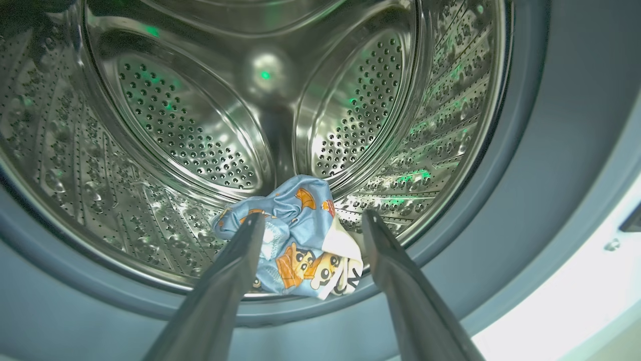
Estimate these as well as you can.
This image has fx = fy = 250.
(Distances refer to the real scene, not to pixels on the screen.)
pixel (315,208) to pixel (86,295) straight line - 17 centimeters.
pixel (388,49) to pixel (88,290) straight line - 45 centimeters.
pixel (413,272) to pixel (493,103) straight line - 16 centimeters.
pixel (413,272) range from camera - 8 centimeters.
